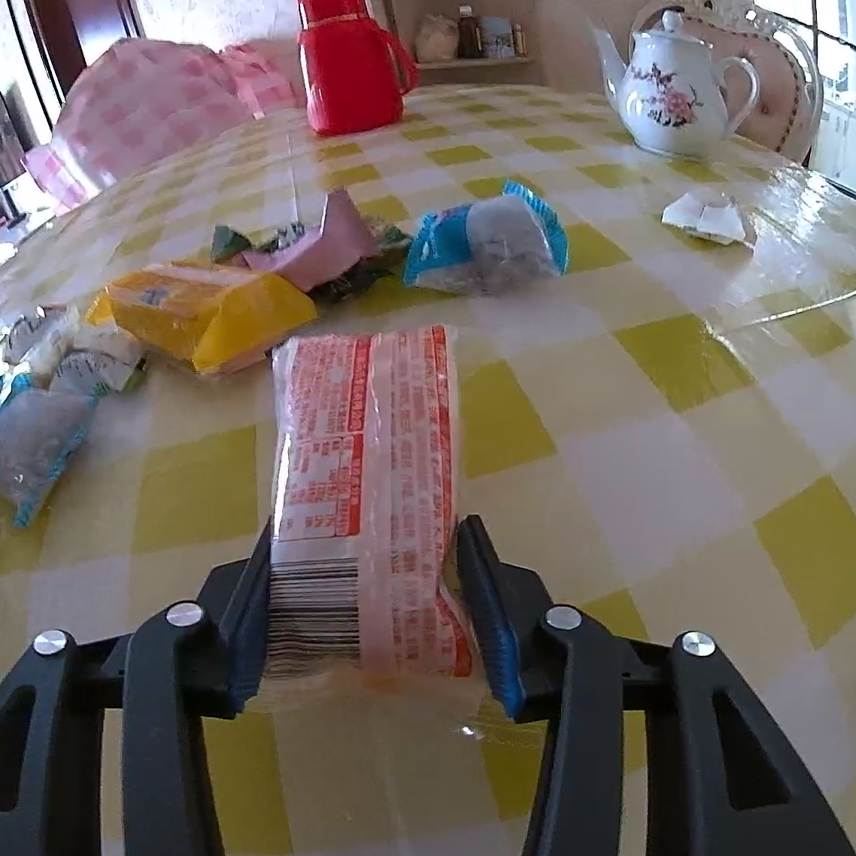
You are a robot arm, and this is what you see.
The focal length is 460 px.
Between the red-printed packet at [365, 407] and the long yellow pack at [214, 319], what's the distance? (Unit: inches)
about 3.9 inches

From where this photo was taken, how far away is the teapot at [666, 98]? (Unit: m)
about 0.308 meters

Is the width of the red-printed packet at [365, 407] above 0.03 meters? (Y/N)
Y

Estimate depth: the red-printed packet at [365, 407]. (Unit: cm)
about 12.3 centimeters

